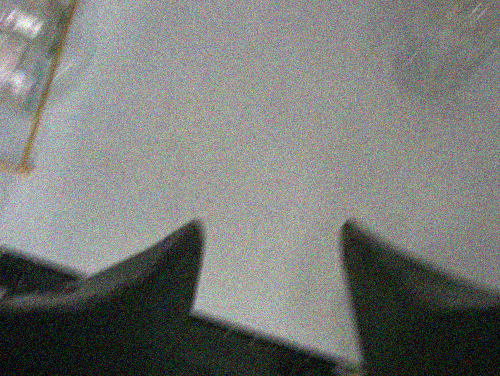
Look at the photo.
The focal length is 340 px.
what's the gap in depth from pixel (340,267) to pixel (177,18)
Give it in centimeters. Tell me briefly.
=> 11.7 cm behind.
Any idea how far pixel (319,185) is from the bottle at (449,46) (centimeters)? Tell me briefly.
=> Straight line: 24.4 cm.
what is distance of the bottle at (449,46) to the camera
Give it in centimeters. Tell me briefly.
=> That's 40.9 cm.
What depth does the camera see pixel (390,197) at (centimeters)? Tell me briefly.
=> Looks like 39.8 cm.
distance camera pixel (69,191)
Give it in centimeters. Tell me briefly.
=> That's 50.1 cm.
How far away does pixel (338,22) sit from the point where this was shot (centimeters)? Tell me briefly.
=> 45.5 cm from the camera.
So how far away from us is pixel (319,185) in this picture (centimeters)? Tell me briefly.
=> It's about 42.1 cm away.
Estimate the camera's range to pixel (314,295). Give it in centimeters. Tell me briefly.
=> 39.9 cm from the camera.
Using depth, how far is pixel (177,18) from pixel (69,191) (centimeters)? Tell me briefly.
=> About 30.2 cm apart.
